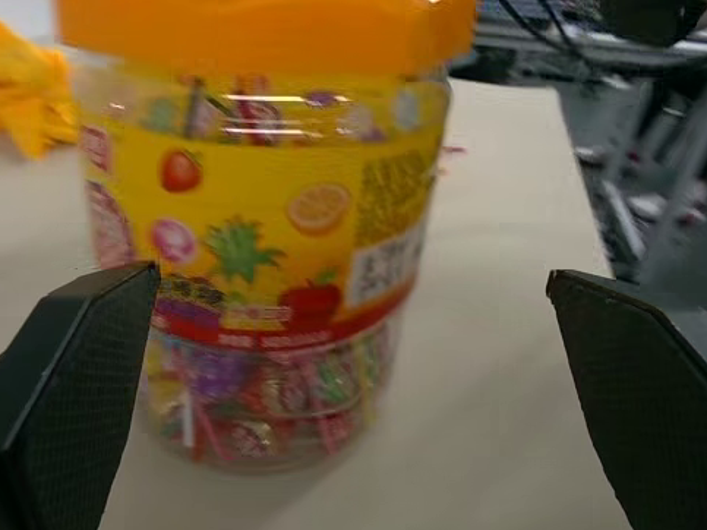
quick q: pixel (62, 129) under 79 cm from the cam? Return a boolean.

true

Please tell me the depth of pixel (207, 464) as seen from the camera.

That's 20.1 cm.

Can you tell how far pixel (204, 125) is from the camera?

The depth is 13.1 cm.

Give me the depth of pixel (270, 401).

Pixel (270, 401) sits about 18.1 cm away.

